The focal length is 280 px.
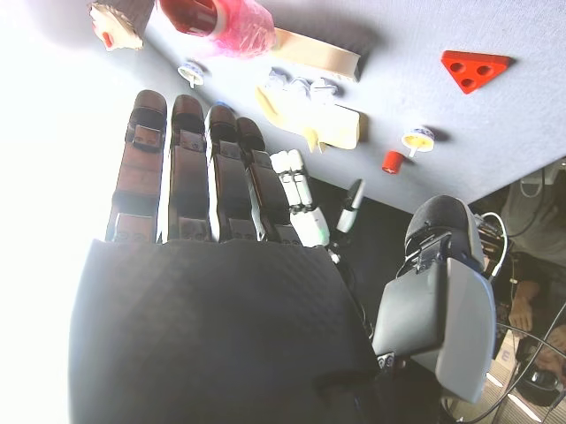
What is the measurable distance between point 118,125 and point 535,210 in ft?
5.187

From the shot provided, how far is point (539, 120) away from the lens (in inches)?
10.69

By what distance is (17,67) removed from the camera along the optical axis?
1.219ft

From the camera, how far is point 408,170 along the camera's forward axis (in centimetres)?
53.0

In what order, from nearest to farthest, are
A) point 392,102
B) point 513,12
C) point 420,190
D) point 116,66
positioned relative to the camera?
point 513,12, point 392,102, point 116,66, point 420,190

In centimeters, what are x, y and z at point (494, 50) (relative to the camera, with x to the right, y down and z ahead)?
(17.4, -14.6, 22.0)

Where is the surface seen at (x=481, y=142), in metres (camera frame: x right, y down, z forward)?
(0.253, -0.109, 0.351)

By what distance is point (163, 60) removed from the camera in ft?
1.669

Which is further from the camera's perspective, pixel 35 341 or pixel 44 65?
pixel 35 341

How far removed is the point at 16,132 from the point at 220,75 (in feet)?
1.074

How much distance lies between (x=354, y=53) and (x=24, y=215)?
54.8 cm

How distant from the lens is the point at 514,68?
0.748ft

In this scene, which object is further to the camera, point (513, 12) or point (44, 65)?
point (44, 65)

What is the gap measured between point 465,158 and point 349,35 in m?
0.256

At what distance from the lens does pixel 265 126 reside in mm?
631

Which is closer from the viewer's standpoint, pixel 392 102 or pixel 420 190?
pixel 392 102

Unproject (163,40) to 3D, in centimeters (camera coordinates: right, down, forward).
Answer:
(-19.2, -29.8, 43.3)

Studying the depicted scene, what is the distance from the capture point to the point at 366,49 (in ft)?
0.925

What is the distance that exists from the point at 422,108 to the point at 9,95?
0.571 metres

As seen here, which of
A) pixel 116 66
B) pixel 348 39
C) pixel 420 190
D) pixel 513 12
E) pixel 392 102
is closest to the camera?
pixel 513 12

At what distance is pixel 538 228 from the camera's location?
1221 mm

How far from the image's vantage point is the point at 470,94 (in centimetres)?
27.9

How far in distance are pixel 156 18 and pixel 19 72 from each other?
215 mm
